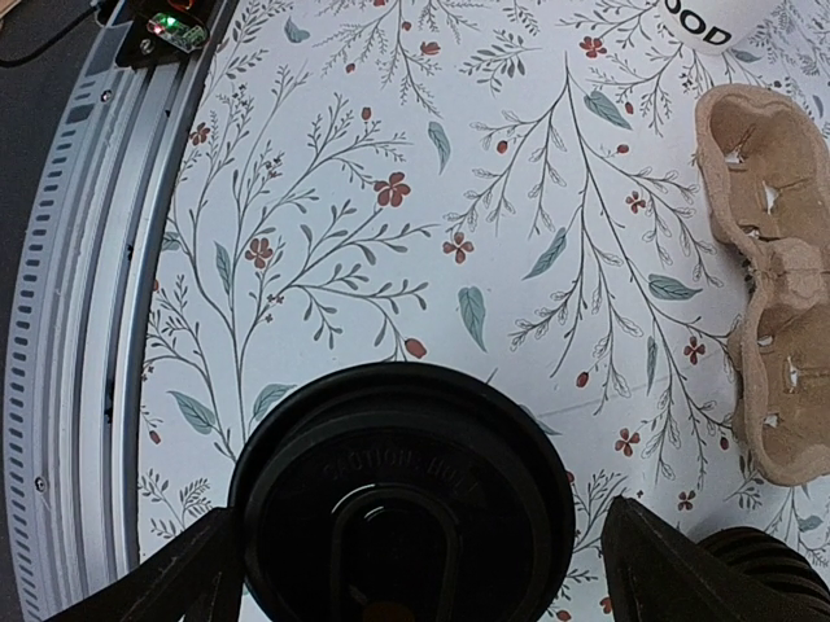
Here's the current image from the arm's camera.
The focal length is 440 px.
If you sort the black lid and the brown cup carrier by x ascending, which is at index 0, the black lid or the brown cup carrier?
the black lid
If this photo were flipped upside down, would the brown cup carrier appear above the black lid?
no
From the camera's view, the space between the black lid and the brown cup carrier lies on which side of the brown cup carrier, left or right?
left
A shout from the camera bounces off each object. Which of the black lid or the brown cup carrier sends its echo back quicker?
the black lid
